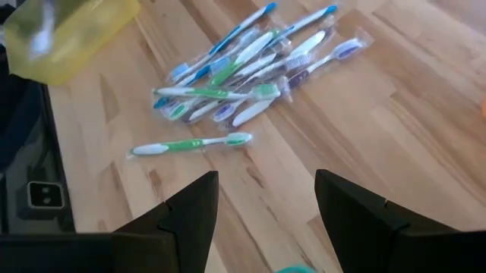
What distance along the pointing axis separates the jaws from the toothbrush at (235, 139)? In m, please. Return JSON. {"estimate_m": 0.180}
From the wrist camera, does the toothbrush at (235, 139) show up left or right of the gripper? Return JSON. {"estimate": "left"}
